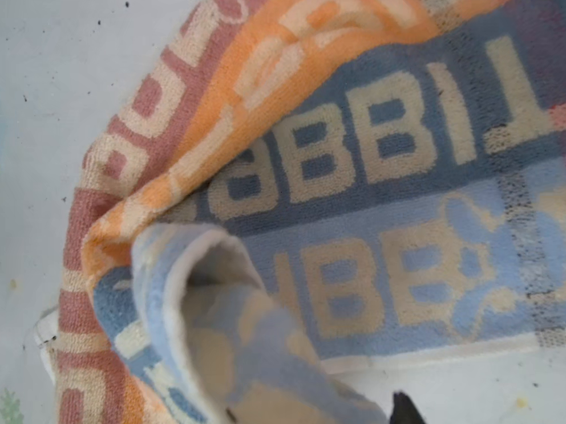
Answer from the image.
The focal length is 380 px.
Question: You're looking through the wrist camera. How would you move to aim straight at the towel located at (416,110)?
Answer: Right 4.2 cm and up 4.4 cm

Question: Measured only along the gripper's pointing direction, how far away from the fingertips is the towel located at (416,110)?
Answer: 10.2 cm

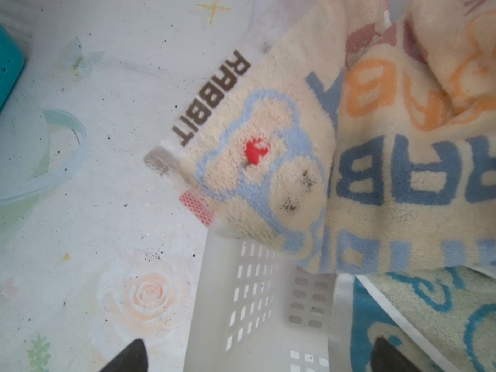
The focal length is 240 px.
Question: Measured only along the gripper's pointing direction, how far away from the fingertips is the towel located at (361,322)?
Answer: 5.2 cm

